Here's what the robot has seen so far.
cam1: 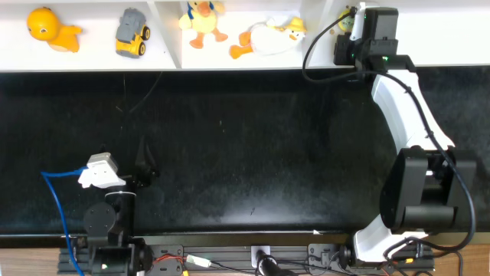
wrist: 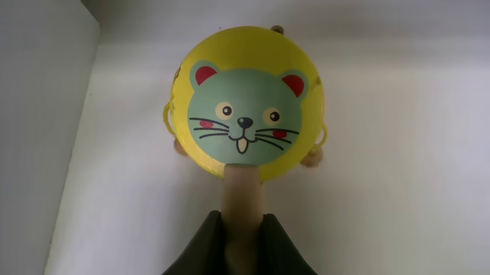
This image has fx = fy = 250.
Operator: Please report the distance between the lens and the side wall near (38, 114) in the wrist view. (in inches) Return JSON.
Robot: {"value_in": 5.1}
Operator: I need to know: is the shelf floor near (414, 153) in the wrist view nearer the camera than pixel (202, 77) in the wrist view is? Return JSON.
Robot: {"value": false}
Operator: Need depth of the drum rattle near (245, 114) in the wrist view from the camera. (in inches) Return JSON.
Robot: {"value_in": 3.5}
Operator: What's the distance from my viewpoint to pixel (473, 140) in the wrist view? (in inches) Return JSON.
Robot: {"value_in": 6.2}
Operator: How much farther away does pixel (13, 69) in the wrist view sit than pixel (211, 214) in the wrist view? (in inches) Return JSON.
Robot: {"value_in": 1.0}
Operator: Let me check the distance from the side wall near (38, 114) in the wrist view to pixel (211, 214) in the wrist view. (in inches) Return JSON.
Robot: {"value_in": 4.4}
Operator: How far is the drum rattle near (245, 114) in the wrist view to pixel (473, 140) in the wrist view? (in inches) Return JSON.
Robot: {"value_in": 6.3}
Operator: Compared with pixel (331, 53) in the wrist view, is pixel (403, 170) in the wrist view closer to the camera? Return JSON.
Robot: {"value": true}
